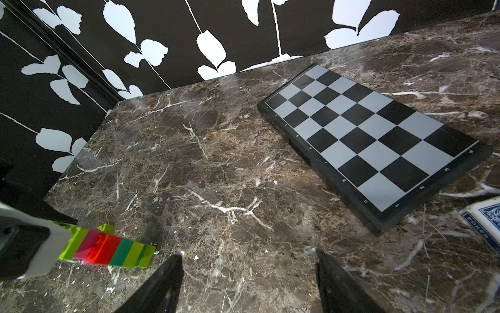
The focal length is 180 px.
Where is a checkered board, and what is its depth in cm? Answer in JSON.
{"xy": [381, 151], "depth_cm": 22.2}
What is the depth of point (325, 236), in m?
0.22
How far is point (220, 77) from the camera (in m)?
0.53
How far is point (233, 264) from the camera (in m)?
0.24
